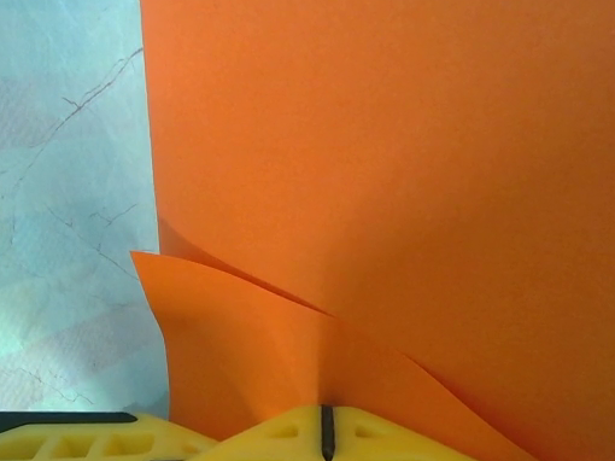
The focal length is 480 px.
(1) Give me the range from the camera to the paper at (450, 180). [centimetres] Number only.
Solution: 6.2
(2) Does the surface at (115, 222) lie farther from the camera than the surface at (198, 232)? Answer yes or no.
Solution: Yes.
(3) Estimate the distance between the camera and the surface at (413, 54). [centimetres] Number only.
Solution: 6.1
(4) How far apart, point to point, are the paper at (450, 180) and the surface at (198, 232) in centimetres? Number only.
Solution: 5.7
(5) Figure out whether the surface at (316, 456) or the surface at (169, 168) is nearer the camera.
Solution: surface at (316, 456)
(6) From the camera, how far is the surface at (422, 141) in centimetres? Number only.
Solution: 6.3
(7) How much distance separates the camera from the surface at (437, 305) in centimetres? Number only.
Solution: 6.9
